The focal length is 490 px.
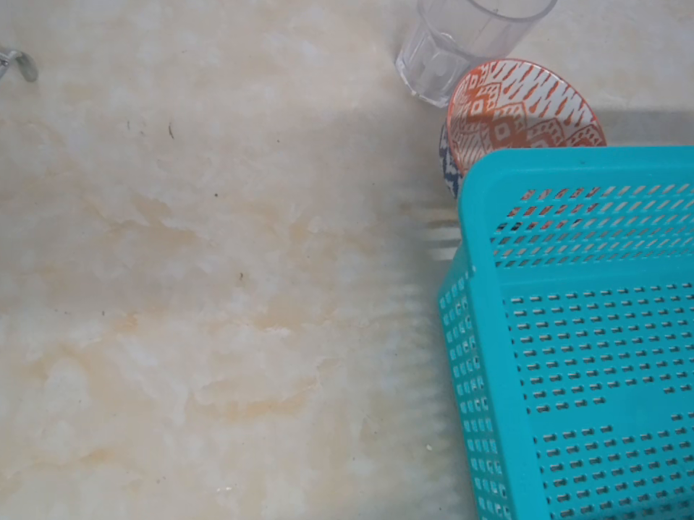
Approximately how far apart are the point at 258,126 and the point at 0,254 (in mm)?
182

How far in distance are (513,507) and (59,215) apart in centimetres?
28.1

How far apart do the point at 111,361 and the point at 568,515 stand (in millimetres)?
298

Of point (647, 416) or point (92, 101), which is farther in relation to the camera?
point (647, 416)

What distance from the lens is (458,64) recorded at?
353 millimetres

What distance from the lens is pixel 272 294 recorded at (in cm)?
30.6

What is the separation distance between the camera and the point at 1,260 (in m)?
0.259

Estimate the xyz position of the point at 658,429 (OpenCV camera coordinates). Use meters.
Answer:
(0.212, 0.112, 0.365)

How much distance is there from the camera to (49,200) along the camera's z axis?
0.914ft

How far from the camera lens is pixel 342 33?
0.390m

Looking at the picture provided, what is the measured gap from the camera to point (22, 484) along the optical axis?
8.98 inches

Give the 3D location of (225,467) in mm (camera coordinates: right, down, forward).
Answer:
(-71, 112, 265)

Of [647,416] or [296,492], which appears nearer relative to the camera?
[296,492]

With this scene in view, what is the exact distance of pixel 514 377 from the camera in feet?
0.735

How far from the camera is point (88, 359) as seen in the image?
0.258m

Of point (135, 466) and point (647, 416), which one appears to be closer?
point (135, 466)

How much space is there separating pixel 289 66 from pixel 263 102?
0.036m

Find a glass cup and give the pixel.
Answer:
(477, 3)
